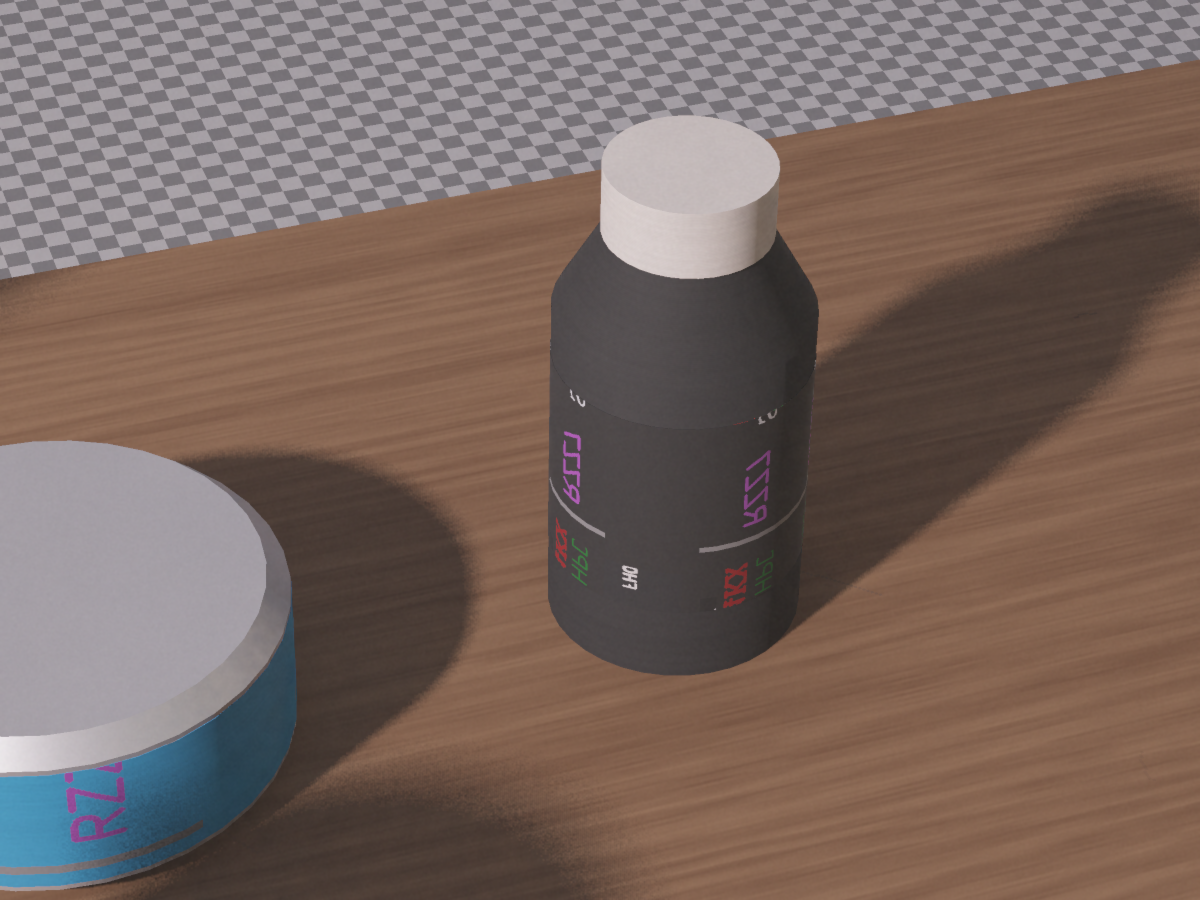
| distance camera to the spot at 287,133 | 2.276m. |
| the spot at 15,423 farther than the spot at 88,726 by | 0.119m. |
| est. distance the spot at 287,133 to the bottle located at 680,407 | 1.726m. |
| the bottle located at 680,407 camera depth | 0.576m. |
| excess range of the spot at 253,0 relative to the spot at 427,224 | 1.685m. |
| distance camera to the spot at 687,259 | 0.568m. |
